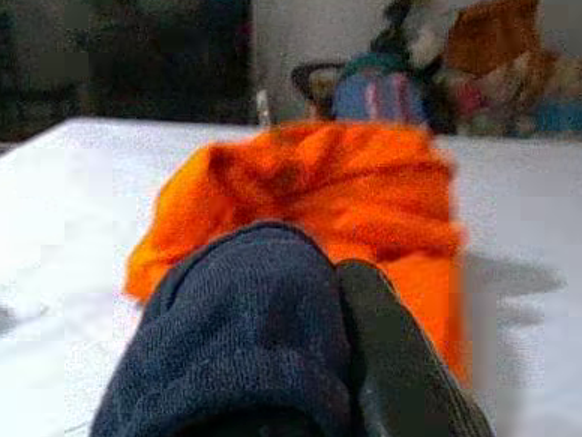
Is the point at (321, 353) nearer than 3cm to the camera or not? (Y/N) N
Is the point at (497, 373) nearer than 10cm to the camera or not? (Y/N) N
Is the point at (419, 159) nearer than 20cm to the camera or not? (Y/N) N
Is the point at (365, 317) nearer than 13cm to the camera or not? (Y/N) Y
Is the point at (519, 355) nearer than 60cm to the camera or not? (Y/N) Y
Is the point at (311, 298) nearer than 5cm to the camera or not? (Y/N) N
